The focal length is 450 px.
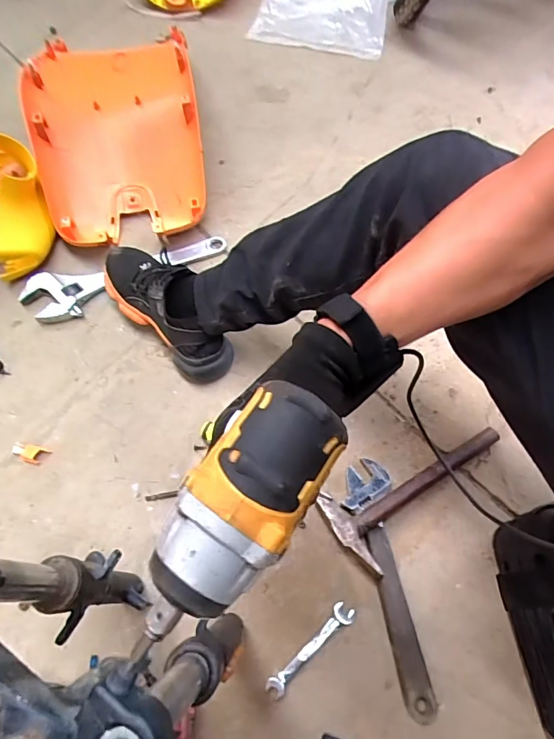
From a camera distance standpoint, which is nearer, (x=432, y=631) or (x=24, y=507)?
(x=432, y=631)

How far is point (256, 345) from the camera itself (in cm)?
74.1

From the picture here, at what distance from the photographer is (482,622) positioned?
55.3cm

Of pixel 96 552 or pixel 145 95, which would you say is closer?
pixel 96 552

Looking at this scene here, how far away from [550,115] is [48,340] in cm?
117.0

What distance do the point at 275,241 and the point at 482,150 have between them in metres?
0.24

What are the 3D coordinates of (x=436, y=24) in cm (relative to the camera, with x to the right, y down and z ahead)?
(41.0, -88.7, 116.4)

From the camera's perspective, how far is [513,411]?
0.38m

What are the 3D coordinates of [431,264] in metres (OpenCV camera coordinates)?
(0.105, -0.071, 0.307)

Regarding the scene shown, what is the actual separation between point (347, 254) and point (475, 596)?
1.481 ft

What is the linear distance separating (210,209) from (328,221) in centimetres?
47.4

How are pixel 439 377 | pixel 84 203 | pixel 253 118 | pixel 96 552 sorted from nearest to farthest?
pixel 96 552 < pixel 439 377 < pixel 84 203 < pixel 253 118

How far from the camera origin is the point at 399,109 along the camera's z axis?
1.03 metres

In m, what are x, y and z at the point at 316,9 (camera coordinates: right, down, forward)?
(0.109, -0.996, 1.250)

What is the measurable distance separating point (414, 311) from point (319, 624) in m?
0.42

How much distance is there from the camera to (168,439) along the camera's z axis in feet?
2.16

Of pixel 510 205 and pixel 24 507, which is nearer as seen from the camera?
pixel 510 205

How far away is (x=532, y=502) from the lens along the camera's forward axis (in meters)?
0.61

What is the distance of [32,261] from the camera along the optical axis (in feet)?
2.59

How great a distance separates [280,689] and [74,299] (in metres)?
0.64

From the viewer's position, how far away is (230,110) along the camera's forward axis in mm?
1021

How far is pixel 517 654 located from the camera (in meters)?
0.54

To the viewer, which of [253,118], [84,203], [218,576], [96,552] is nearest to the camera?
[218,576]
